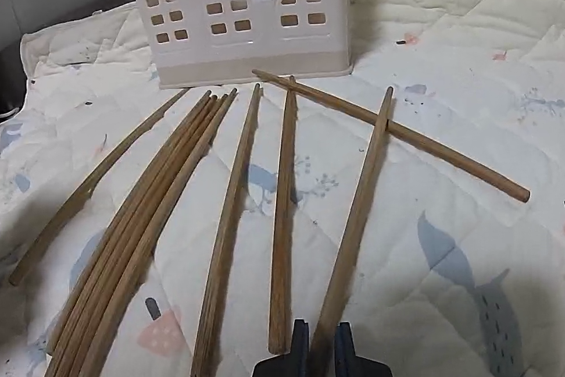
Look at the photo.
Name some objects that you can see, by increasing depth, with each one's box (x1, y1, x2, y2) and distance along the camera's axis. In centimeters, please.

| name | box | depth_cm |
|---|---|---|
| wooden chopstick | [268, 89, 297, 355] | 14.7 |
| wooden chopstick | [252, 69, 530, 202] | 20.6 |
| wooden chopstick | [8, 88, 189, 286] | 21.0 |

